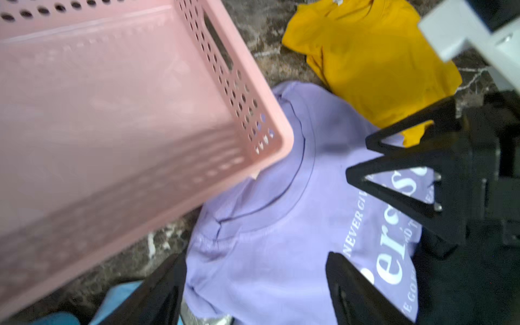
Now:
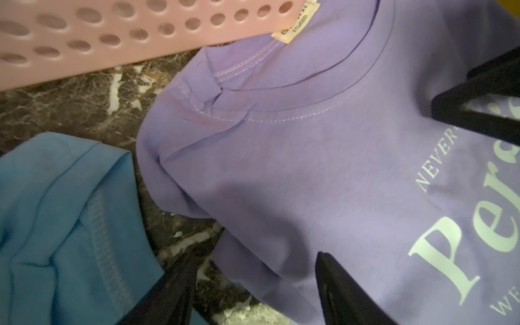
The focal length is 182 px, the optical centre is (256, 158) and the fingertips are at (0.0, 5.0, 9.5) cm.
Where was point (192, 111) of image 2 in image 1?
[208, 251]
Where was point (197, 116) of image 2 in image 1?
[210, 253]
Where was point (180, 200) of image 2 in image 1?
[209, 309]
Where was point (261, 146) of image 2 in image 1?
[249, 258]
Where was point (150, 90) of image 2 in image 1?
[174, 233]
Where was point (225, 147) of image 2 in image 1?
[228, 264]
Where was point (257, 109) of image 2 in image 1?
[244, 230]
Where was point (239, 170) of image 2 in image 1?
[239, 278]
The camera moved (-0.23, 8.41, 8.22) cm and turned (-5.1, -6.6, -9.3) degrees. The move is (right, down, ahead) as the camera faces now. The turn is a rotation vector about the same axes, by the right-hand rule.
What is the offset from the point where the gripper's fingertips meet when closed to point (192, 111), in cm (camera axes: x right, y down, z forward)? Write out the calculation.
In image 1: (208, 251)
Lens distortion: small, but non-square pixels can throw off triangulation
Estimated depth ≈ 10.9 cm
Right of the camera ≈ -3.8 cm
Down from the camera ≈ -2.6 cm
From the fingertips = (right, down, depth) − fingertips = (-3.8, -2.6, 10.9) − (0.0, 5.0, 9.5) = (-3.8, -7.6, 1.4) cm
If I closed now, would that point be between the fingertips? no
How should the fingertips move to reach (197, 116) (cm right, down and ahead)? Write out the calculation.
In image 1: (210, 253)
Lens distortion: small, but non-square pixels can throw off triangulation
Estimated depth ≈ 10.9 cm
Right of the camera = (x − centre x) × depth / focal length = (197 − 256) × 10.9 / 182 = -3.5 cm
Down from the camera = (y − centre y) × depth / focal length = (116 − 158) × 10.9 / 182 = -2.5 cm
From the fingertips = (right, down, depth) − fingertips = (-3.5, -2.5, 10.9) − (0.0, 5.0, 9.5) = (-3.5, -7.5, 1.4) cm
If I closed now, would that point be between the fingertips? no
